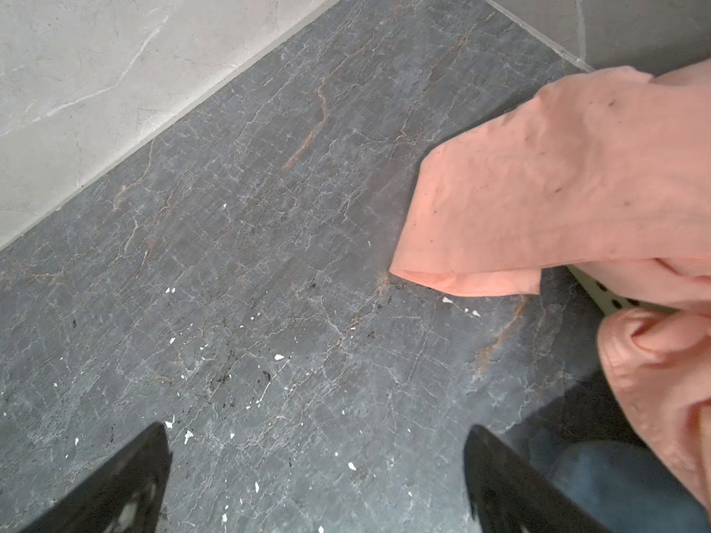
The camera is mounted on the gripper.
<question>Determine the distance from the surface at [22, 19] to the surface at [464, 136]. Roughly is fine.</question>
<answer>About 17 inches.</answer>
<question>Which sits in front relative to the camera, the surface at [310, 260] or the surface at [426, 505]?</question>
<answer>The surface at [426, 505].</answer>
<question>distance from camera to the surface at [22, 19]? Roughly is fine.</question>
<answer>About 10 inches.</answer>
<question>If I'm looking through this camera, how far away is the surface at [464, 136]? Roughly is fine.</question>
<answer>About 11 inches.</answer>
